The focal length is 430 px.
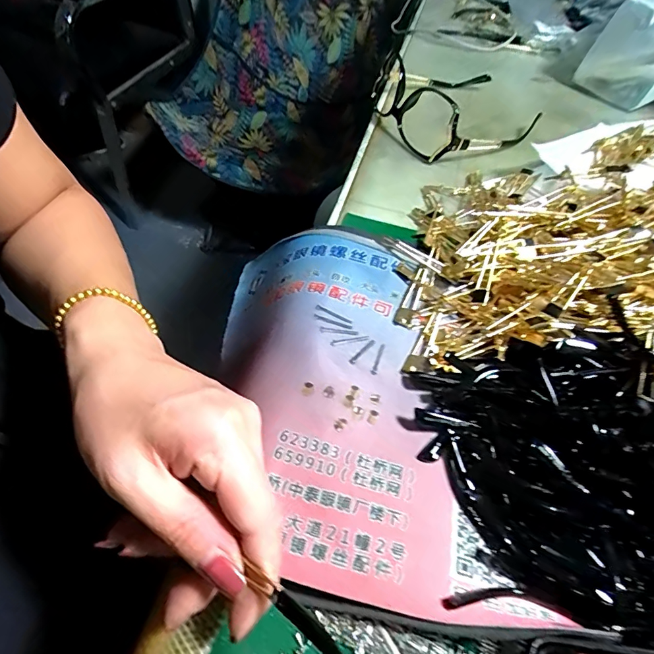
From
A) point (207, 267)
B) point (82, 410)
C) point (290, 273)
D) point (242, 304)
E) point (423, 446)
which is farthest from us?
point (207, 267)

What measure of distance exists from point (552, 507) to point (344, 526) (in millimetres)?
104

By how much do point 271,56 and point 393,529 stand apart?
4.224 ft

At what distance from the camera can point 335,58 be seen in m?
1.153

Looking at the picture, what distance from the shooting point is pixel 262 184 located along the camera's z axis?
105.4 centimetres

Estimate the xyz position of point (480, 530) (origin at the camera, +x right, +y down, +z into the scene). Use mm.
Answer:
(79, 105, 222)

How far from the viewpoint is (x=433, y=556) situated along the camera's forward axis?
8.35 inches

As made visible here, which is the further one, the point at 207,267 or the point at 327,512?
the point at 207,267

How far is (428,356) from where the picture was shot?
0.920ft

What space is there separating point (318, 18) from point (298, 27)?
0.197ft

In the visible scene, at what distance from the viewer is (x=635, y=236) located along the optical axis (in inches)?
11.97

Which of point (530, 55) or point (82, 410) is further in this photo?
point (530, 55)

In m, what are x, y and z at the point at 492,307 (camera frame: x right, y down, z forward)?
(0.114, -0.013, 0.297)

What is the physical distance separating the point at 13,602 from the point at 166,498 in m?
0.182

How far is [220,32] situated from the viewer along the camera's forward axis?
3.746 ft

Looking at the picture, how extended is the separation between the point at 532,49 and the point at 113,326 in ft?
2.062

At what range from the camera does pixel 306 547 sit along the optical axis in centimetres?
21.1

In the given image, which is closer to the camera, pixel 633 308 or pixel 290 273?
pixel 633 308

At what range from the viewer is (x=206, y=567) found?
172 millimetres

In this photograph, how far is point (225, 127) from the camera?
3.753 feet

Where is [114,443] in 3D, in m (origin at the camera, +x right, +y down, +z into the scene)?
(-0.087, 0.047, 0.175)

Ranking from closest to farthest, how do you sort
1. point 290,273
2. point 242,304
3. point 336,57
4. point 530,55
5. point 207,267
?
1. point 290,273
2. point 242,304
3. point 530,55
4. point 336,57
5. point 207,267

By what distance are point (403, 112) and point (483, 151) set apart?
0.290ft
